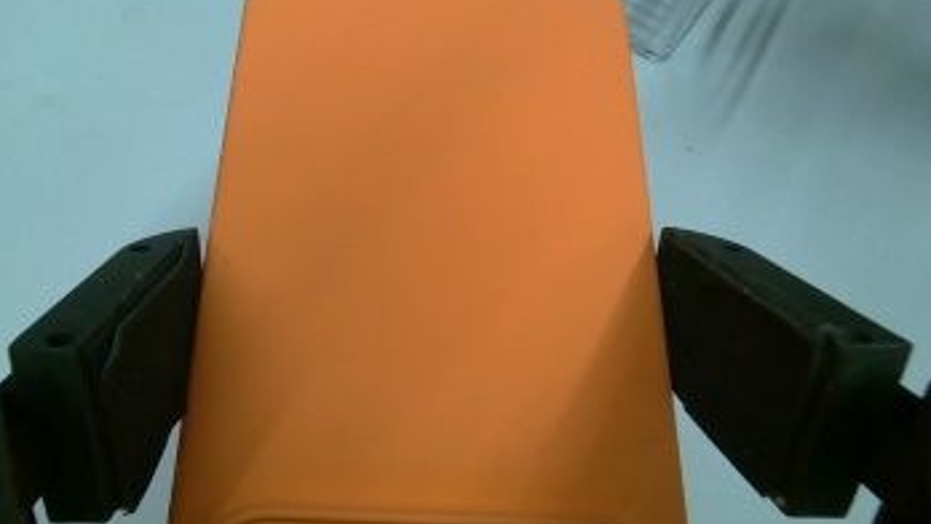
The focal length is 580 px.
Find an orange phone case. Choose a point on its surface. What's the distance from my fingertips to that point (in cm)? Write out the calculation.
Where the fingertips would meet: pixel (442, 272), depth ≈ 11.2 cm
Orange phone case: pixel (426, 426), depth ≈ 8.0 cm
Forward = object depth - fingertip depth = 8.0 - 11.2 = -3.2 cm
Right of the fingertips ≈ -0.5 cm
Down from the fingertips ≈ 2.1 cm
Straight-line distance = √(forward² + right² + down²) = √((-3.2)² + (-0.5)² + 2.1²) = 3.9 cm
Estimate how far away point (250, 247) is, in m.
0.089
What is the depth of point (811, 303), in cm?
7.0
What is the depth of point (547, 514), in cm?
7.6
